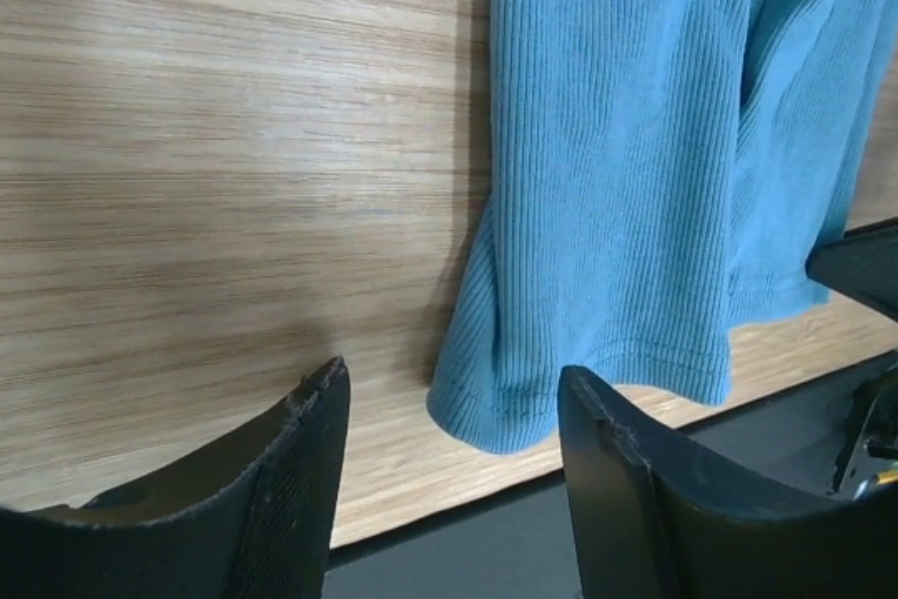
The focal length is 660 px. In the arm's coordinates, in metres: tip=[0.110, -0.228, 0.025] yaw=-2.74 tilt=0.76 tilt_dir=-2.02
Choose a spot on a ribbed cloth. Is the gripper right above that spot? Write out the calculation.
Ribbed cloth: pixel (690, 47)
Spot straight below the gripper: (424, 357)
Gap right in the image ≈ 0.072 m
Gap up in the image ≈ 0.070 m
Image right, in the arm's axes = (cos(yaw), sin(yaw)) = (cos(-2.74), sin(-2.74)) = (-0.920, -0.391)
Image up, in the arm's axes = (-sin(yaw), cos(yaw)) = (0.391, -0.920)
Move = gap right × image right + gap up × image up = 0.072 × (-0.920, -0.391) + 0.070 × (0.391, -0.920) = (-0.039, -0.093) m
New position = tip + move = (0.110, -0.228) + (-0.039, -0.093) = (0.071, -0.321) m
Distance to move = √((-0.039)² + (-0.093)²) = 0.101 m
Lined up (within 0.02 m)? 0.101 ≥ 0.02, so no
